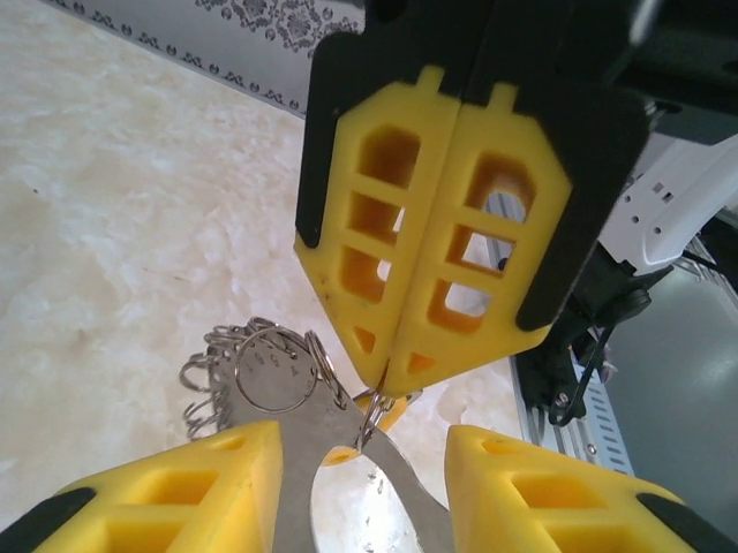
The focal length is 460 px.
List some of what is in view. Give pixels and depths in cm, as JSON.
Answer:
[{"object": "key", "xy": [390, 410], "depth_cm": 11.8}]

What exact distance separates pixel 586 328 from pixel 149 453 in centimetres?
39.8

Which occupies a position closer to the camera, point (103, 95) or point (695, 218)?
point (695, 218)

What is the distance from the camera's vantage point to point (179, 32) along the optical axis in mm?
604

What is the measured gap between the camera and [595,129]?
6.3 centimetres

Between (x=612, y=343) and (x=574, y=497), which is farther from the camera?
(x=612, y=343)

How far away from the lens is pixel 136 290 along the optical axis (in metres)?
0.333

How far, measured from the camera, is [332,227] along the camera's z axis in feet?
0.285

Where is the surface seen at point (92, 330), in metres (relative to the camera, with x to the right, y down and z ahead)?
(-0.180, 0.033, 0.302)

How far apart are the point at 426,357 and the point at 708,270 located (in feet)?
3.316

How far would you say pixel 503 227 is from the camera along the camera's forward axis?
0.244 feet

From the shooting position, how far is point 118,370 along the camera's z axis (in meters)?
0.292

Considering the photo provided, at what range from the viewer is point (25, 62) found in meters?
0.434

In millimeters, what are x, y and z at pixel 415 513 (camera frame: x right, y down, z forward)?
(14, 59, 114)

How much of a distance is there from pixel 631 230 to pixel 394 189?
36.4 centimetres

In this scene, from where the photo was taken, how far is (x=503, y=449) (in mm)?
78

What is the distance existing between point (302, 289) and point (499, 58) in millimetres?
348

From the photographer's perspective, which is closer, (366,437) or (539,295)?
(539,295)
